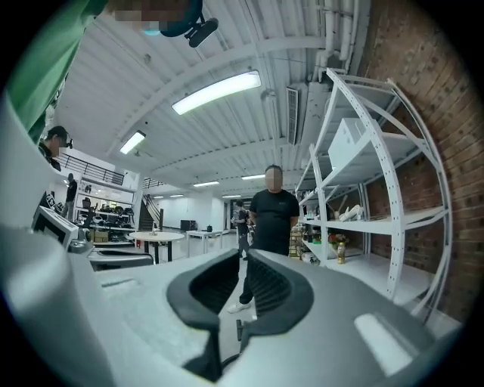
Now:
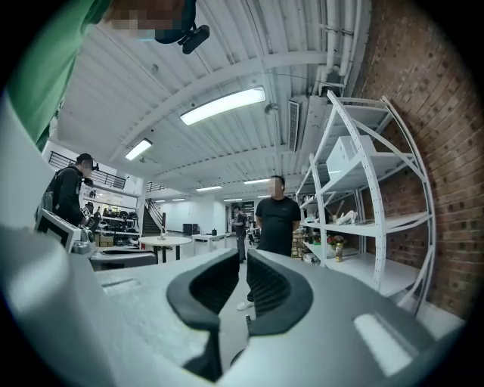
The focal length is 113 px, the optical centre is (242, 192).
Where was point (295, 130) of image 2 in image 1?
[294, 120]
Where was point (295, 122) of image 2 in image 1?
[294, 112]
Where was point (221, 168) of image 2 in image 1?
[218, 162]
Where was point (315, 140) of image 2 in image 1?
[316, 131]
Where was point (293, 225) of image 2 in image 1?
[291, 221]
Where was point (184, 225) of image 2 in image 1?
[182, 222]
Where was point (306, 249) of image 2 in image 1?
[305, 248]
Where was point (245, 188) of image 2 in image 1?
[244, 184]
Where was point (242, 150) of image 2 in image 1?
[239, 144]
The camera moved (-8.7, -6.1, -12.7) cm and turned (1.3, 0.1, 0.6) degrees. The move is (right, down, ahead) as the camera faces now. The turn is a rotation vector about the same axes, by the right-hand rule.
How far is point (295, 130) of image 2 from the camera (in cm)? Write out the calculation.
In image 1: (294, 120)
Lens distortion: too large to triangulate
Depth ≈ 176.5 cm
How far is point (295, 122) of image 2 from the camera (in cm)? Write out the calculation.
In image 1: (294, 112)
Lens distortion: too large to triangulate
Depth ≈ 160.6 cm
